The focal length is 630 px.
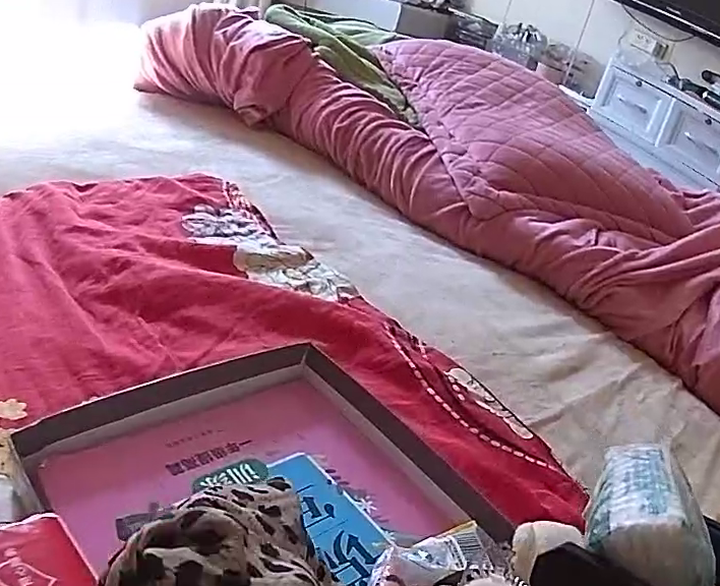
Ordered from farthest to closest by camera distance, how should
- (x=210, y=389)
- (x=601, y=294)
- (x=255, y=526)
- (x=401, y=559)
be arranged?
1. (x=601, y=294)
2. (x=210, y=389)
3. (x=401, y=559)
4. (x=255, y=526)

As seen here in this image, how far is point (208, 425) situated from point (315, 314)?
0.156 meters

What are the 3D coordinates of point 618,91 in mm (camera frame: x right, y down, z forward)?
(905, -770, 2017)

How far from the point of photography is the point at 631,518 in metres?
0.133

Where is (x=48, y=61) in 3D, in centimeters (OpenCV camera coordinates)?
(-70.5, -61.7, 132.2)

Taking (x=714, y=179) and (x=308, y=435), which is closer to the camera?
(x=308, y=435)

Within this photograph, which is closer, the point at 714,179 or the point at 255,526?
the point at 255,526

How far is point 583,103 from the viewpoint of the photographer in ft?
7.086

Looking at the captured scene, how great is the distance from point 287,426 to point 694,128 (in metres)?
1.943

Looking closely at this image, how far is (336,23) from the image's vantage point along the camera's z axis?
58.05 inches

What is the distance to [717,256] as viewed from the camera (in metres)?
0.764

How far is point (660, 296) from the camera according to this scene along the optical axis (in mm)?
718

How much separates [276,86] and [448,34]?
2.026 meters

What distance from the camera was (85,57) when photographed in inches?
55.53

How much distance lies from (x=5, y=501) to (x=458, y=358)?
0.389m

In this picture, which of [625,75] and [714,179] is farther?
[625,75]

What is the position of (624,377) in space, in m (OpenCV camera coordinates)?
(0.289, 0.075, 0.636)

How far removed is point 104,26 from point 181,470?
2931 millimetres

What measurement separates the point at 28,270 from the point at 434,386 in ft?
1.211

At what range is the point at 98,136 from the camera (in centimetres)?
86.7

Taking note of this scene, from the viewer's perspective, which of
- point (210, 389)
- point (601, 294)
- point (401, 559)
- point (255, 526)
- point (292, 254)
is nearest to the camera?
point (255, 526)

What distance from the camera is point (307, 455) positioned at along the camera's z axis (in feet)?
1.295

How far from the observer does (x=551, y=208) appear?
2.664 ft
